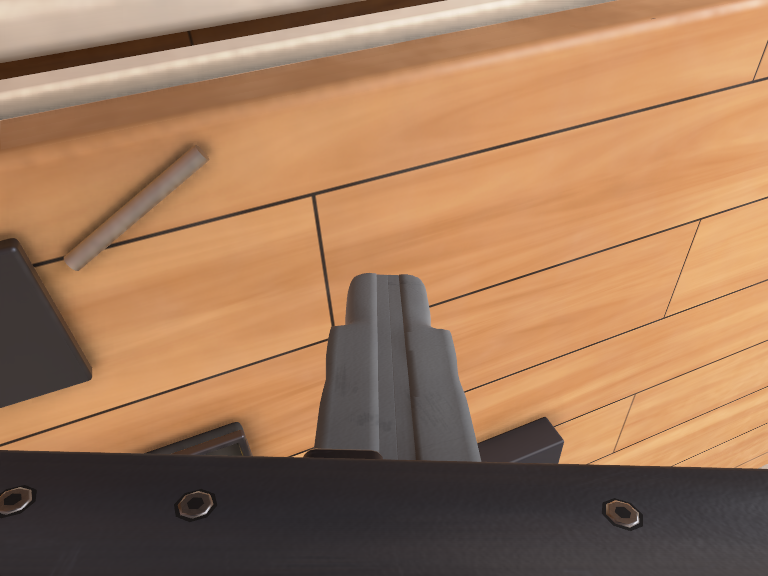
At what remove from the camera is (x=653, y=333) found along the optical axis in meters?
0.59

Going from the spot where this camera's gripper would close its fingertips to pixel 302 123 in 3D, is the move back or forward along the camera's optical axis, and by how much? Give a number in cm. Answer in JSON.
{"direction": "forward", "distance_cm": 14.6}

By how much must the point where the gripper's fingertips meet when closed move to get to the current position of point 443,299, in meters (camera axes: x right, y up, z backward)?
(0.044, -0.004, -0.275)

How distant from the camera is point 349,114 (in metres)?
0.32

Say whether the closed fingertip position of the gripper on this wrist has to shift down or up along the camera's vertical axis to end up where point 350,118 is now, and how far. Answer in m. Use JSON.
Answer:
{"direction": "up", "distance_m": 0.097}

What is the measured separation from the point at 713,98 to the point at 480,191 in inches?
7.42

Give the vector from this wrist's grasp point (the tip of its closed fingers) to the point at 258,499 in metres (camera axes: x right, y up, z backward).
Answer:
(-0.015, -0.020, 0.095)

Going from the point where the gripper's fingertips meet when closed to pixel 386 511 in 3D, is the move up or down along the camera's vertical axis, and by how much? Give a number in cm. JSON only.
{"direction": "down", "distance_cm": 2.1}

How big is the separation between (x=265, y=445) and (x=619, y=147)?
347 mm

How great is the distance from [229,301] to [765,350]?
0.68m

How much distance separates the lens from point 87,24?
1.482ft

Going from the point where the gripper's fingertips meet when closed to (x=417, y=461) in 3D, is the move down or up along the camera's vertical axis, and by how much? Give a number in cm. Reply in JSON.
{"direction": "down", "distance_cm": 1.8}

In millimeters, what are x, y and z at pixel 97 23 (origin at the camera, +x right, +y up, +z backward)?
(-222, 205, -454)

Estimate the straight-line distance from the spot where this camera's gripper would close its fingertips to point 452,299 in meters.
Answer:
0.28

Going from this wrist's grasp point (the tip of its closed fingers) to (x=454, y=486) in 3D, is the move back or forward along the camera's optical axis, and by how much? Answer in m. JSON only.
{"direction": "back", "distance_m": 0.091}

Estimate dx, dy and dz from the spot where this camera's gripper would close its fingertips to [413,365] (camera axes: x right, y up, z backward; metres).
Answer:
(0.006, -0.011, 0.045)

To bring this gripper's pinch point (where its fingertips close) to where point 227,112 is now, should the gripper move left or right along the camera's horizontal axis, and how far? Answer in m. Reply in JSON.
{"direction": "left", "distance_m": 0.079}

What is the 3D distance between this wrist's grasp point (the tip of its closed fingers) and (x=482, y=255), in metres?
0.27

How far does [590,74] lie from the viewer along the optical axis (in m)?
0.36

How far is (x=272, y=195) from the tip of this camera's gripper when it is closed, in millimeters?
186
